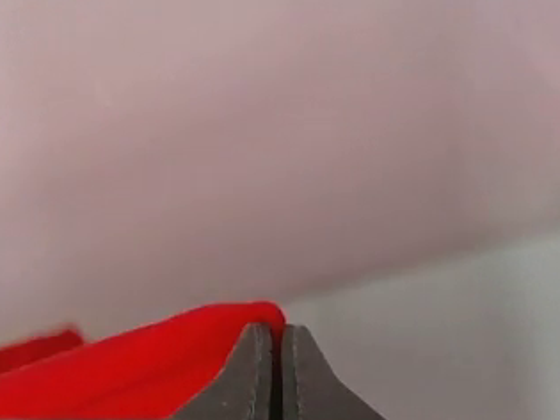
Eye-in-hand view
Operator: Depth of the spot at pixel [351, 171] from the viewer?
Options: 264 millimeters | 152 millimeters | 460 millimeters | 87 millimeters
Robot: 460 millimeters
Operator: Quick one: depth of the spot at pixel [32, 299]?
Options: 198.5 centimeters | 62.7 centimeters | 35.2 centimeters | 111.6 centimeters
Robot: 62.7 centimeters
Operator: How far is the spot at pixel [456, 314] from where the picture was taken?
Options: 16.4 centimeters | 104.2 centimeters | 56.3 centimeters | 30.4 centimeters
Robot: 56.3 centimeters
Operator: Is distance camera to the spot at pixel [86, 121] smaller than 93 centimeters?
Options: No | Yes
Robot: Yes
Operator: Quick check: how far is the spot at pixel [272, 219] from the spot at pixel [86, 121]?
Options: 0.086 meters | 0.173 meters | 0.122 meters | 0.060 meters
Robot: 0.173 meters
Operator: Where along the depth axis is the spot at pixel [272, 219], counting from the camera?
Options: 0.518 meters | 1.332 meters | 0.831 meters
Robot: 0.518 meters
